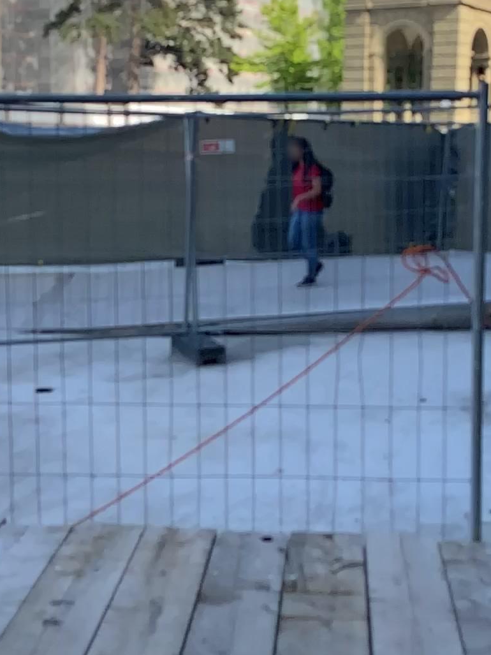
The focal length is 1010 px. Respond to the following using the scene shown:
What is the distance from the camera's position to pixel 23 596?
345 centimetres

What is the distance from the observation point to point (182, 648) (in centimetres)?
313

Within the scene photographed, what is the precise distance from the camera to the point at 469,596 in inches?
136

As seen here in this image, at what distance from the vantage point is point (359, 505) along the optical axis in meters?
5.00

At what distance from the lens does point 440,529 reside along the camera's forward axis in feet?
15.3

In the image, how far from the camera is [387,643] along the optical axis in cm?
316

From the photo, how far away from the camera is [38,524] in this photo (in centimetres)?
401
